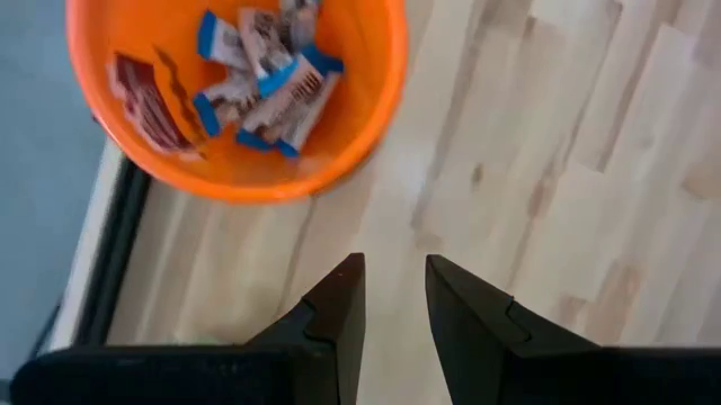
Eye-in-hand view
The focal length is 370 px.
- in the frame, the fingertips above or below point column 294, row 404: above
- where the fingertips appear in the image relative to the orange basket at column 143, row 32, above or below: below
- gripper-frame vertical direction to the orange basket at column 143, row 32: up
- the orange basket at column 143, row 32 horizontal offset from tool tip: 14.2 centimetres to the left
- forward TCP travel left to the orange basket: 14.0 centimetres
